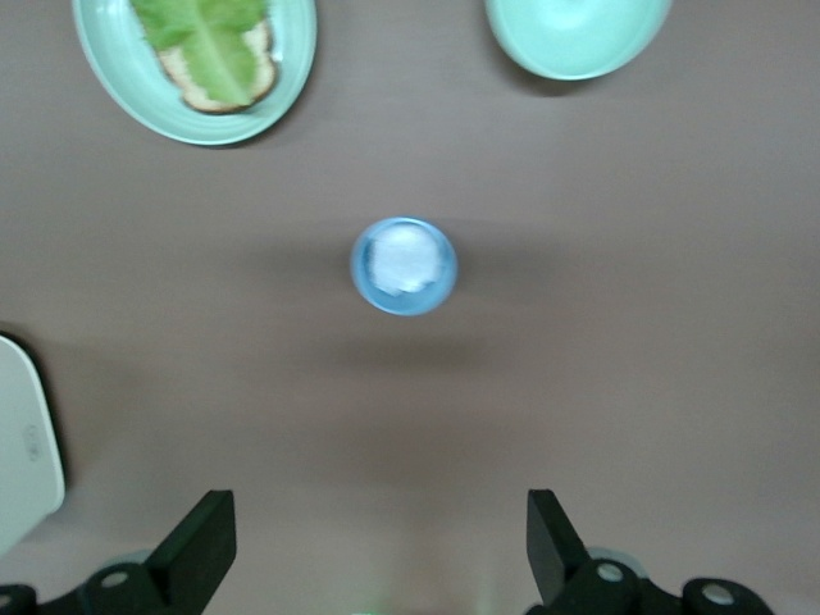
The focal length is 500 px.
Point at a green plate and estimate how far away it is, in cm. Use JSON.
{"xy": [561, 39], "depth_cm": 42.5}
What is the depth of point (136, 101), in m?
0.442
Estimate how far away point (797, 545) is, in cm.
59.5
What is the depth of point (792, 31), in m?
0.429
